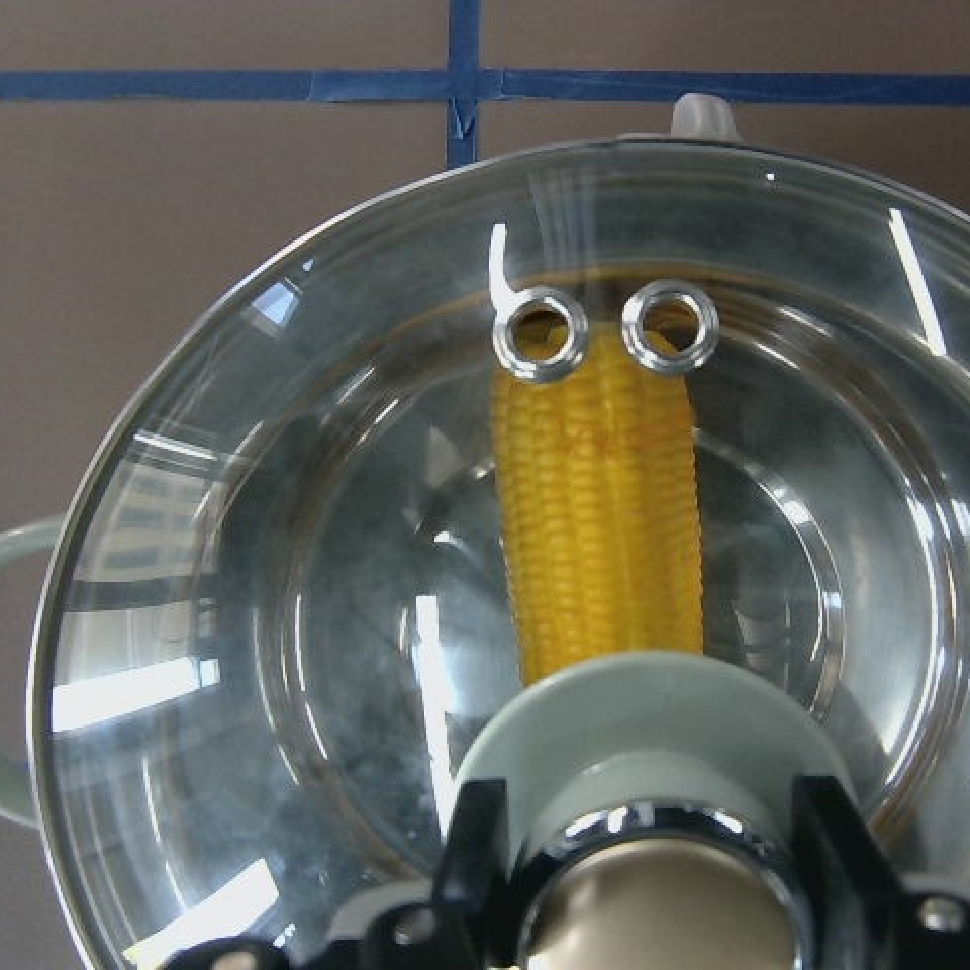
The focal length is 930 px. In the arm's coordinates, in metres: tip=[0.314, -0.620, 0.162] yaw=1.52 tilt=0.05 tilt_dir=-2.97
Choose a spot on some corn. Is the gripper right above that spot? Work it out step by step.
Corn: at (595, 453)
Where the gripper would land: (649, 829)
Error right in the picture ≈ -0.009 m
Error up in the picture ≈ 0.064 m
Picture right, in the arm's axes = (cos(yaw), sin(yaw)) = (cos(1.52), sin(1.52)) = (0.051, 0.999)
Picture up, in the arm's axes = (-sin(yaw), cos(yaw)) = (-0.999, 0.051)
Move = error right × picture right + error up × picture up = -0.009 × (0.051, 0.999) + 0.064 × (-0.999, 0.051) = (-0.064, -0.006) m
Goal = tip + move = (0.314, -0.620) + (-0.064, -0.006) = (0.250, -0.626) m
Length of the move = √((-0.064)² + (-0.006)²) = 0.064 m
Lined up (within 0.02 m)? 0.064 ≥ 0.02, so no
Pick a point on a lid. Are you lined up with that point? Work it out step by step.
Lid: at (922, 536)
Where the gripper would land: (649, 829)
Error right in the picture ≈ 0.080 m
Error up in the picture ≈ 0.039 m
Picture right, in the arm's axes = (cos(yaw), sin(yaw)) = (cos(1.52), sin(1.52)) = (0.051, 0.999)
Picture up, in the arm's axes = (-sin(yaw), cos(yaw)) = (-0.999, 0.051)
Move = error right × picture right + error up × picture up = 0.080 × (0.051, 0.999) + 0.039 × (-0.999, 0.051) = (-0.035, 0.082) m
Goal = tip + move = (0.314, -0.620) + (-0.035, 0.082) = (0.279, -0.538) m
Length of the move = √((-0.035)² + 0.082²) = 0.089 m
Lined up (within 0.02 m)? 0.089 ≥ 0.02, so no
